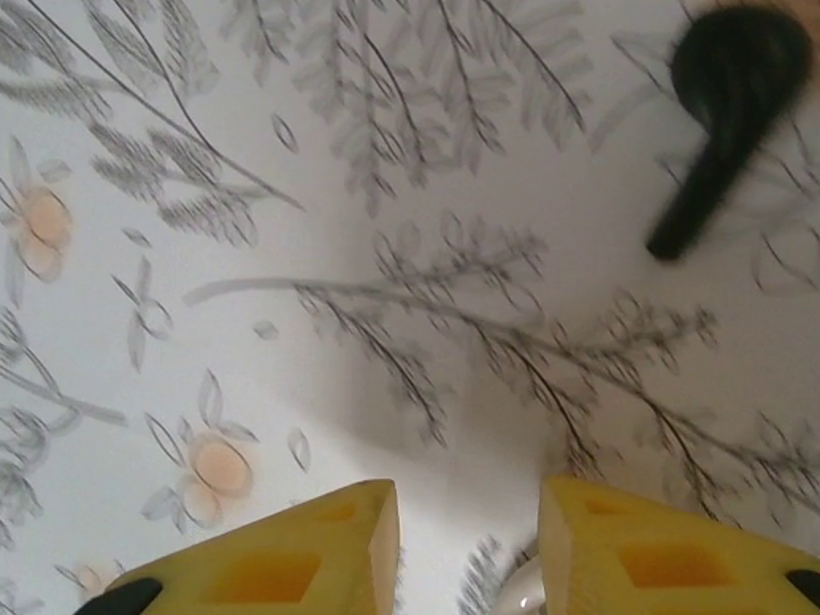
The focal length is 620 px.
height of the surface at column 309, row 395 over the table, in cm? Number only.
0.0
